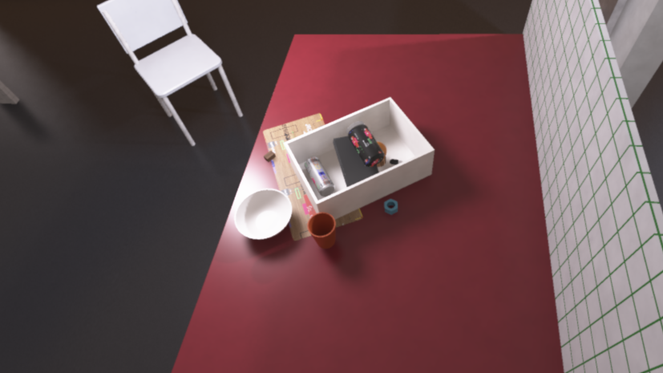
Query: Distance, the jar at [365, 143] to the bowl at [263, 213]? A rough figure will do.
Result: approximately 0.4 metres
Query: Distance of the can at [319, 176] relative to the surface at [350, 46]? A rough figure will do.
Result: approximately 0.7 metres
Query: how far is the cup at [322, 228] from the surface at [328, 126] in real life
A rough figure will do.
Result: approximately 0.3 metres
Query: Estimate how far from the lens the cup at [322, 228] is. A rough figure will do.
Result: approximately 1.2 metres
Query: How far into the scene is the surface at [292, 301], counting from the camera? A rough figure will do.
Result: approximately 1.1 metres
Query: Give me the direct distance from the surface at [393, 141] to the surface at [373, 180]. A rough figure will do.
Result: approximately 0.3 metres
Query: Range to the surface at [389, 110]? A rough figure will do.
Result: approximately 1.4 metres
